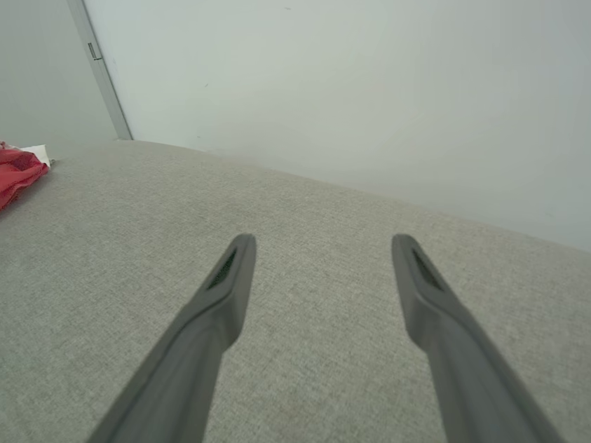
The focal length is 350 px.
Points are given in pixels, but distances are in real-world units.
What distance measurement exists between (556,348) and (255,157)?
0.578m

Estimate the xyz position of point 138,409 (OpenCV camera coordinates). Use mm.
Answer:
(-28, 33, 60)

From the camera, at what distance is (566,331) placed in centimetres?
17.7

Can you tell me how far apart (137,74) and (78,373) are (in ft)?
2.520

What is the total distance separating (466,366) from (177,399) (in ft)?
0.182

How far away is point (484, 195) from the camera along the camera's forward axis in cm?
43.6

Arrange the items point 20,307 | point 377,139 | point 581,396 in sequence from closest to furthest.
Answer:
point 581,396
point 20,307
point 377,139

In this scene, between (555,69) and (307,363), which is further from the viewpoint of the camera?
(555,69)

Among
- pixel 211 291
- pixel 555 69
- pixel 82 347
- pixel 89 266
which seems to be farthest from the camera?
pixel 555 69

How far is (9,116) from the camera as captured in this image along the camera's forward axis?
0.728 m

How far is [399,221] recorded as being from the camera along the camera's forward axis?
0.289m

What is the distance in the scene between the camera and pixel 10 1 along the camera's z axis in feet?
2.221

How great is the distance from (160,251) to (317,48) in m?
0.372

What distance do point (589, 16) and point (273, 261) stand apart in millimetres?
374

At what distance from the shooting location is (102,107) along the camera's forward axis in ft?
2.838

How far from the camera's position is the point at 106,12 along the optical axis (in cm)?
74.9

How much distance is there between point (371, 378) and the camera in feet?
0.538

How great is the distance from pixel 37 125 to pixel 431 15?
0.823 meters

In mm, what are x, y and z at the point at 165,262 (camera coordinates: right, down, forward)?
(-94, 30, 253)

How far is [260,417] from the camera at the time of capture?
153mm

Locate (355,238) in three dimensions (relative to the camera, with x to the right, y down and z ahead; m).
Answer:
(0.047, 0.013, 0.267)

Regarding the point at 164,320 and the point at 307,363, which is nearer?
the point at 307,363
